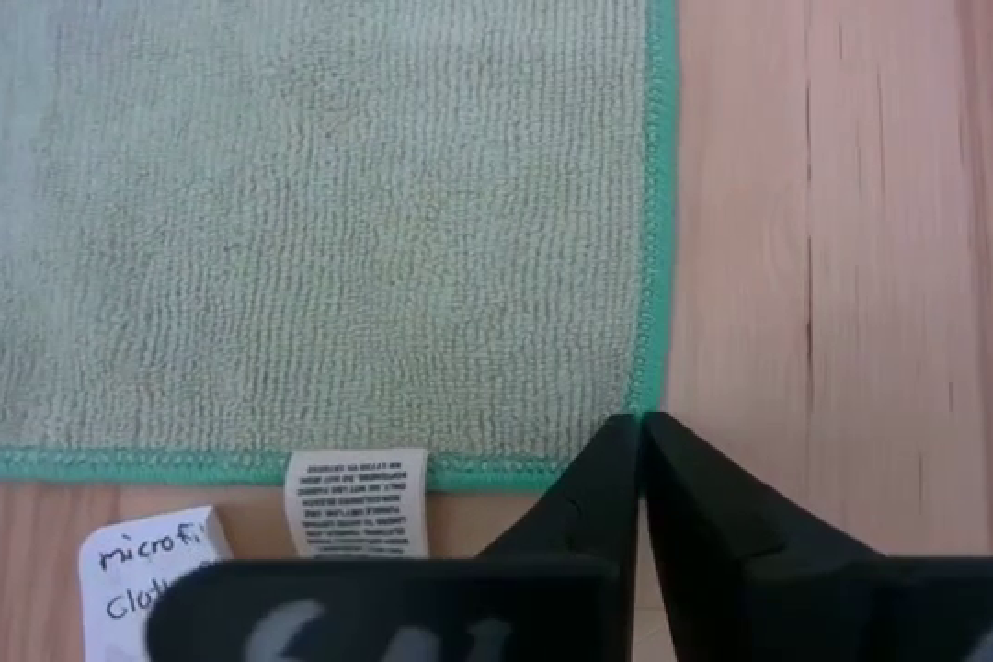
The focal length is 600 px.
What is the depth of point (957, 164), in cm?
11.6
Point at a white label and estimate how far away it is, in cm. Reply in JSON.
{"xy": [357, 495], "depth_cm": 11.0}
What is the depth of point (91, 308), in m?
0.121
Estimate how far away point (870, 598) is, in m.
0.036
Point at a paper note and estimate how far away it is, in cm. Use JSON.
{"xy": [149, 565], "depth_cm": 11.1}
